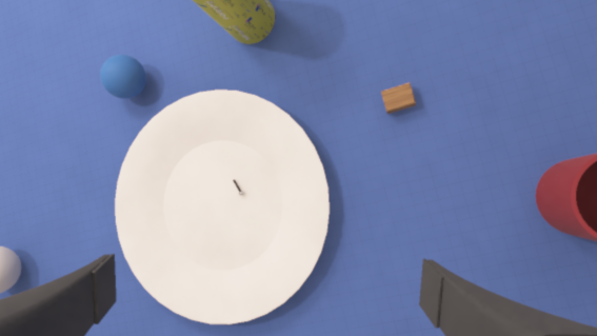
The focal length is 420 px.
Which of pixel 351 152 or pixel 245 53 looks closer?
pixel 351 152

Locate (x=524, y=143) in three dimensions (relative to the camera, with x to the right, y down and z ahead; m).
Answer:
(0.202, -0.022, 0.385)

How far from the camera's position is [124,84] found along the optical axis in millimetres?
449

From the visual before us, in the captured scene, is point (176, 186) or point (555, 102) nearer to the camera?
point (555, 102)

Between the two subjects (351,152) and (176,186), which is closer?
(351,152)

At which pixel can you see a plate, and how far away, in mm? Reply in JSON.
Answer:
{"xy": [204, 213], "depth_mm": 454}

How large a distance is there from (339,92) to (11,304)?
1.201 ft

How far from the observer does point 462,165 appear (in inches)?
15.63

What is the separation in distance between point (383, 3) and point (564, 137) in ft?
0.676

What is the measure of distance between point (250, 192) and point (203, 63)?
0.505 feet

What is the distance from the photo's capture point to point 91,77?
507mm

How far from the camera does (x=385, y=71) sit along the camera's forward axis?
0.420 m

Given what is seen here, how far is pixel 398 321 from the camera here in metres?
0.402

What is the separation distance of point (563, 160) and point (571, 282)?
0.343 ft

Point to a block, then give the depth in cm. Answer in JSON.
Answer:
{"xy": [398, 98], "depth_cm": 40.1}

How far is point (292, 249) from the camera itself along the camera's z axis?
42.0cm

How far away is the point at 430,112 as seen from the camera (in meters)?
0.407

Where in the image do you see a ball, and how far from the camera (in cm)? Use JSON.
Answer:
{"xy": [123, 76], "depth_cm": 44.6}

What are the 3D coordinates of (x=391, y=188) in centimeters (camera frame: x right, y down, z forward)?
(8.9, 1.9, 41.2)

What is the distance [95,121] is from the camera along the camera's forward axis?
19.76 inches

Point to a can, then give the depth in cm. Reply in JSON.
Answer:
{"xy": [234, 6], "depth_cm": 37.2}
